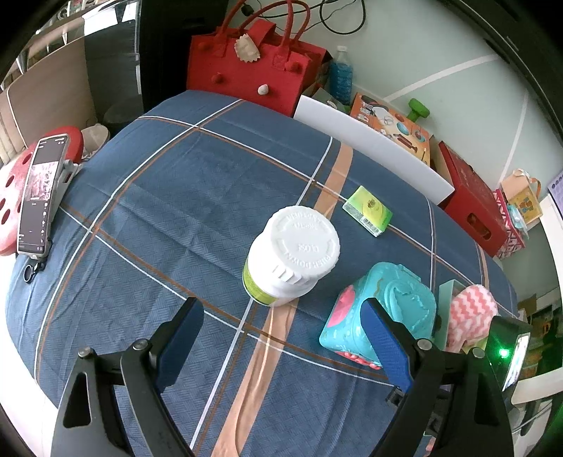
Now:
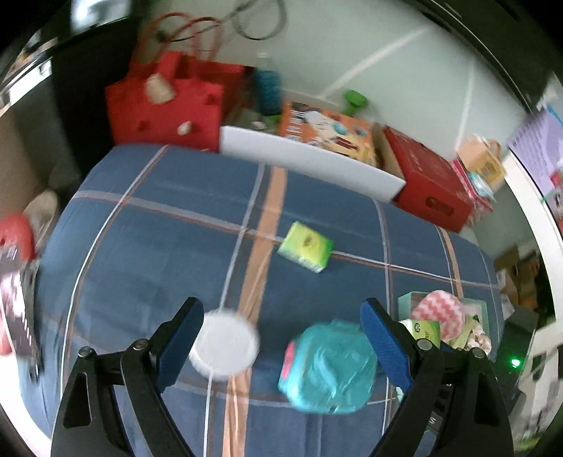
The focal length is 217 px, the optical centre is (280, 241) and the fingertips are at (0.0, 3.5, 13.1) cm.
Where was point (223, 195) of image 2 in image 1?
[295, 149]
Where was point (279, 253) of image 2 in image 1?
[344, 208]
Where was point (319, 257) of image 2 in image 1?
[379, 221]
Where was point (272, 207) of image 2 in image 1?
[339, 171]
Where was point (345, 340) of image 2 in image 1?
[411, 284]
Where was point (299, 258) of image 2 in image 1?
[361, 217]
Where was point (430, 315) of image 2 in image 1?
[467, 307]
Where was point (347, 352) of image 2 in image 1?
[414, 296]
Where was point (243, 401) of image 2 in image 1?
[276, 347]
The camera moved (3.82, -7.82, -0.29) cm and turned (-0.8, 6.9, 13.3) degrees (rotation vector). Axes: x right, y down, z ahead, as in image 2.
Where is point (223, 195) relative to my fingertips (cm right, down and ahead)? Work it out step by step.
In image 1: (295, 149)
Lens distortion: too large to triangulate
Estimated depth: about 32.1 cm
Right of the camera: about -8.8 cm
Down from the camera: about -7.1 cm
Offset = (right, down, depth) - fingertips = (-8.8, -7.1, 32.1) - (0.0, 3.5, 13.1) = (-8.8, -10.6, 19.0) cm
Between the fingers? no
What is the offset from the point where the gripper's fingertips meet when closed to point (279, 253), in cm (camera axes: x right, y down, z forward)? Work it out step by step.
In image 1: (344, 208)
Lens distortion: small
Without the rotation = (344, 208) rotated by (0.8, -6.9, -13.3) degrees = (307, 195)
Parallax in y = 195 - 253 = -58 px
Pixels from centre = 195 - 241 = -46 px
Depth = (focal length * move down - pixels from centre * move ahead) / parallax = (217 * (-7.82) - (-46) * (-0.29)) / (-58) = (-1696.94 - 13.34) / (-58) = -1710.28 / (-58) = 29.5 cm
Right of the camera = (x - centre x) * depth / focal length = (279 - 280) * 29.5 / 217 = -0.1 cm
Down from the camera = (y - centre y) * depth / focal length = (253 - 241) * 29.5 / 217 = 1.6 cm
Offset = (right, down, depth) - fingertips = (-0.1, 1.6, 29.5) - (0.0, 3.5, 13.1) = (-0.1, -1.9, 16.4) cm
Between the fingers? no
